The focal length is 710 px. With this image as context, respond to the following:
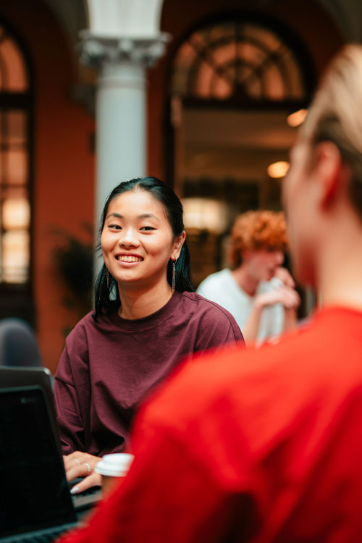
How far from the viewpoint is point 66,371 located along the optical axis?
6.61 feet

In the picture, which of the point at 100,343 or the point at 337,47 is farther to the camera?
the point at 337,47

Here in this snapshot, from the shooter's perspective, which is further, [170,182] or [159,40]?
[170,182]

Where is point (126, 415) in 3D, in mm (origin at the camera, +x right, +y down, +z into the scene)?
(-144, 379, 1866)

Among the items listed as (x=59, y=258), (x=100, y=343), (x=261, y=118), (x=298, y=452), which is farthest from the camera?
(x=261, y=118)

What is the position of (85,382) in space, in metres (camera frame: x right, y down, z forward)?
(-0.27, 0.31, 1.98)

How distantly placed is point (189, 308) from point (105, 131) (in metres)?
4.19

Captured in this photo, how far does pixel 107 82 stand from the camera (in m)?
5.94

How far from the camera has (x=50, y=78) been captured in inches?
300

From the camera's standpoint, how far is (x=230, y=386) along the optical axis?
62 cm

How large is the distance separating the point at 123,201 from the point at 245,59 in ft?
21.0

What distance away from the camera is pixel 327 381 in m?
0.63

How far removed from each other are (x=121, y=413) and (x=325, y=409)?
4.29 ft

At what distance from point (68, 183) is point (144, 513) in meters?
7.14

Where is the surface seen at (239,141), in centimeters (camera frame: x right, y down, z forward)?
(89, -198, 1084)

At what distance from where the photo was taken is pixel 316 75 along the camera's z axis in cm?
815

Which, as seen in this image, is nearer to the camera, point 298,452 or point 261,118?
point 298,452

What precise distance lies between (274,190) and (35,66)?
483 centimetres

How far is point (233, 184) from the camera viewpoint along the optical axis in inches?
453

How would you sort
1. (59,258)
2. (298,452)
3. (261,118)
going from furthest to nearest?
(261,118), (59,258), (298,452)

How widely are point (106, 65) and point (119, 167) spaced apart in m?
0.85

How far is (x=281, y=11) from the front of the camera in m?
8.12

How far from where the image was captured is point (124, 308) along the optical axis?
207 cm
